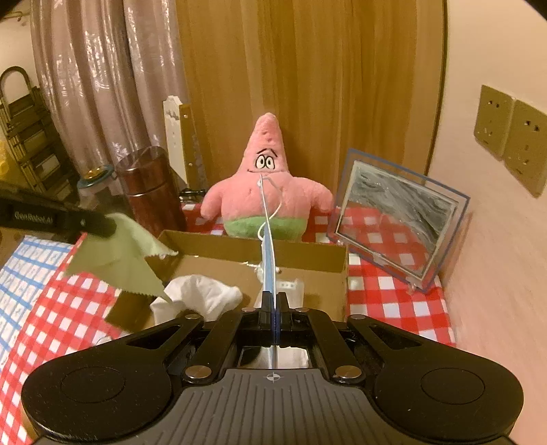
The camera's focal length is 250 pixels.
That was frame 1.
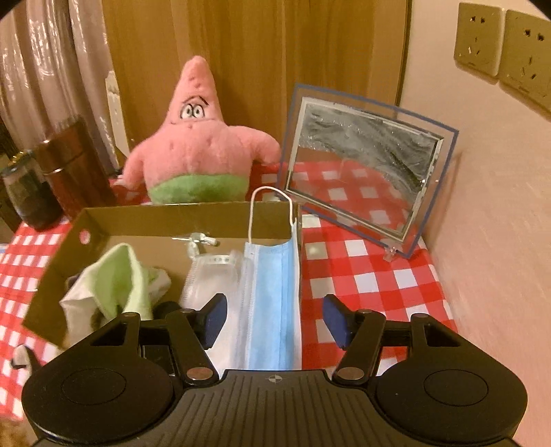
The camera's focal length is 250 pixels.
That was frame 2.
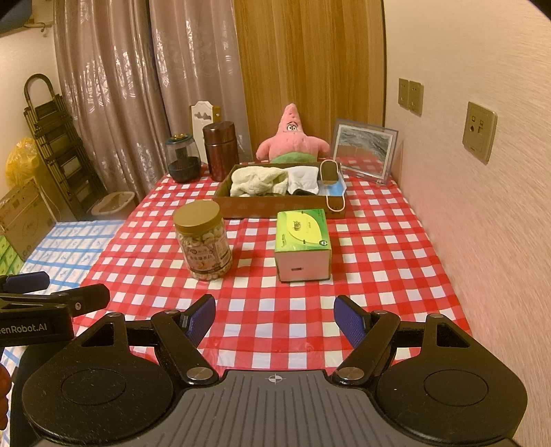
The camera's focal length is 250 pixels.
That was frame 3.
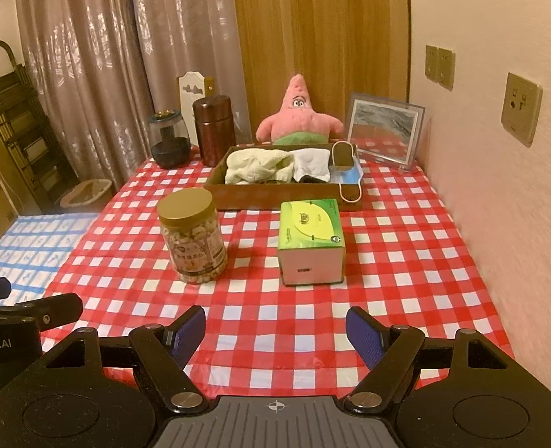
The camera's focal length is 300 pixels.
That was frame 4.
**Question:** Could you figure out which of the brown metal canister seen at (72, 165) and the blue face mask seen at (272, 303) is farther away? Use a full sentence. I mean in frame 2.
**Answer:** As for the brown metal canister seen at (72, 165) and the blue face mask seen at (272, 303), the farther away is the brown metal canister.

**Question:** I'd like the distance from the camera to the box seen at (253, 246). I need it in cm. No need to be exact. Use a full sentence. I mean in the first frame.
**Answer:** Looking through the camera, the box seen at (253, 246) is about 43 cm away.

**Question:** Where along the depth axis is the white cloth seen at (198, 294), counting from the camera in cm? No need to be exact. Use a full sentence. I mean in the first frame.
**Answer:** The white cloth seen at (198, 294) lies at roughly 39 cm from the camera.

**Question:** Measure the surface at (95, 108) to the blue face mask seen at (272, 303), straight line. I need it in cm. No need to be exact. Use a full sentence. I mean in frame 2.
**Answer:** The 3D distance between the surface at (95, 108) and the blue face mask seen at (272, 303) comes to 156 cm.

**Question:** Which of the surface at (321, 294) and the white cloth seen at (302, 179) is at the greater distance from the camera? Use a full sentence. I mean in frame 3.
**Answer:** Between the white cloth seen at (302, 179) and the surface at (321, 294), the one that lies farther from the camera is the white cloth seen at (302, 179).

